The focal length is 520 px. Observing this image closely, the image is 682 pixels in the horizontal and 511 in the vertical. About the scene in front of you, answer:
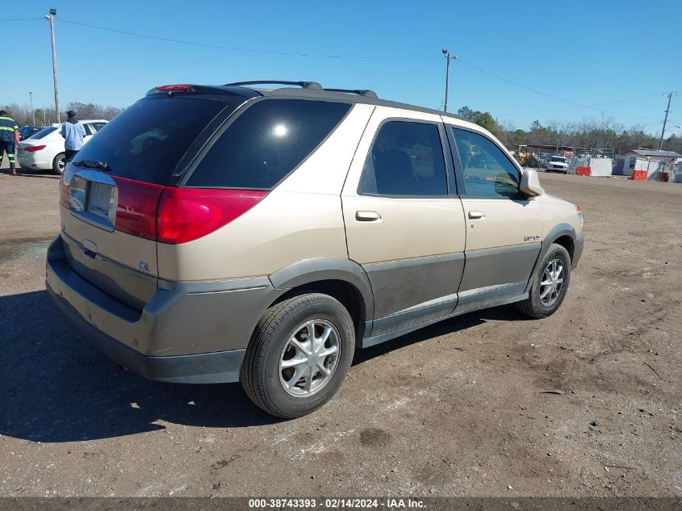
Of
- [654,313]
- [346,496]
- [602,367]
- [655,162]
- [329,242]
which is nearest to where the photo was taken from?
[346,496]

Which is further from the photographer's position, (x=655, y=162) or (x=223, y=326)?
(x=655, y=162)

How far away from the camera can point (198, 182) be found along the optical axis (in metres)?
2.66

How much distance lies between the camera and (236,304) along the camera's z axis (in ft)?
9.02

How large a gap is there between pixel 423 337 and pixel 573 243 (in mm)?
2079

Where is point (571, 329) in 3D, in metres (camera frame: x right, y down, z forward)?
(2.24, 0.72, 5.05)

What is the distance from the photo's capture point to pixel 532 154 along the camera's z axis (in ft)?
199

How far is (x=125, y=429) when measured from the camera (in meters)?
3.01

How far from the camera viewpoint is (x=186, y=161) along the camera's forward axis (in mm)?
2705

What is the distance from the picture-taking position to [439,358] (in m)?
4.24

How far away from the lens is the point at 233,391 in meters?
3.52

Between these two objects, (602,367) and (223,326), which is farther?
(602,367)

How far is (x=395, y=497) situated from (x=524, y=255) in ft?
9.22

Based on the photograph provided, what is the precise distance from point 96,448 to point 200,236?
1322mm

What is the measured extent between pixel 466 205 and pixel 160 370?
255cm

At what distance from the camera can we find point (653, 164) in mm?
49750

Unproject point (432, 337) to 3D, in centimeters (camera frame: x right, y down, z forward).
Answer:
(82, 74, 467)

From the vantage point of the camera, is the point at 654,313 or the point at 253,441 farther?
the point at 654,313

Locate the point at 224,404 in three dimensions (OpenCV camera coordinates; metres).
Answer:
(-0.75, 0.96, 3.35)

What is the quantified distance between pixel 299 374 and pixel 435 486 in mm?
978

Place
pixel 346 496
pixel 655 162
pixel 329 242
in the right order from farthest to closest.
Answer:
pixel 655 162 → pixel 329 242 → pixel 346 496

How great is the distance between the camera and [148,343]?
2646 millimetres

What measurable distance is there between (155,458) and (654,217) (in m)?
15.1
